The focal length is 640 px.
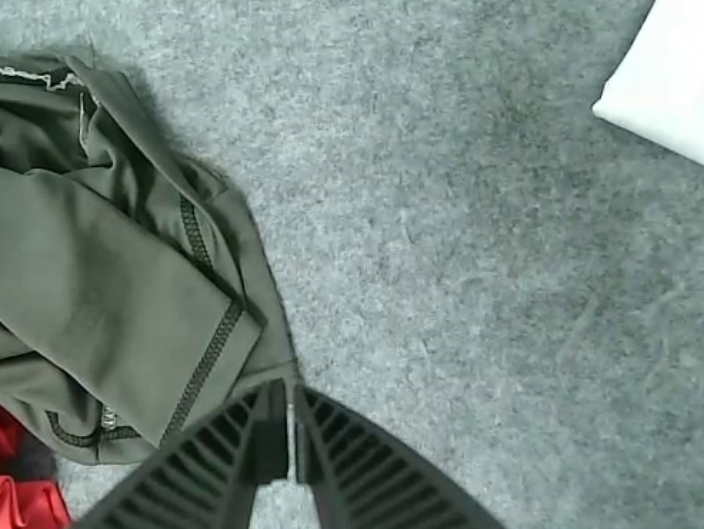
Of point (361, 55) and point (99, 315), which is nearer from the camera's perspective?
point (99, 315)

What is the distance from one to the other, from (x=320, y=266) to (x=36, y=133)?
0.135 m

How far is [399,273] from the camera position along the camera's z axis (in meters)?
0.280

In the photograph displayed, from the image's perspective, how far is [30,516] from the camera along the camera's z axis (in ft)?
0.900

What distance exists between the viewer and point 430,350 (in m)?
0.276

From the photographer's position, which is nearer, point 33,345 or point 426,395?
point 33,345

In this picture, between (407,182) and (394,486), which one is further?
(407,182)

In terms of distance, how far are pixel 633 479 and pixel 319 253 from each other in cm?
15.9

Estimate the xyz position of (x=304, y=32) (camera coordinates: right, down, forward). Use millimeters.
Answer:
(-21, -103, 291)

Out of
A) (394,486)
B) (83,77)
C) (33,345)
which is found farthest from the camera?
(83,77)

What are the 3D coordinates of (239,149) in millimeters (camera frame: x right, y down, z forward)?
(-51, -52, 291)

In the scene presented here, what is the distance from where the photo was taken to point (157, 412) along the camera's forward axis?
271 mm

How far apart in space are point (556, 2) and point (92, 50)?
20.9 cm

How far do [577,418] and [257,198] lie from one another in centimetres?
16.5

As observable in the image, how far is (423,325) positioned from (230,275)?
8.6 cm

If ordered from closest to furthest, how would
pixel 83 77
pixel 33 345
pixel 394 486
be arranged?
pixel 394 486 < pixel 33 345 < pixel 83 77

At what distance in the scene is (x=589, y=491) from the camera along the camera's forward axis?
0.266 meters

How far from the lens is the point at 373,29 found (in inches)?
11.32

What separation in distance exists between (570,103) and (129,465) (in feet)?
0.818

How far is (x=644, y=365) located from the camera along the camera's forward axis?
0.266m

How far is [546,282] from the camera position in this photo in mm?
272

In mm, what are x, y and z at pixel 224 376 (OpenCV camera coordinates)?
(-55, 48, 273)

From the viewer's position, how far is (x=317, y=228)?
0.935 feet
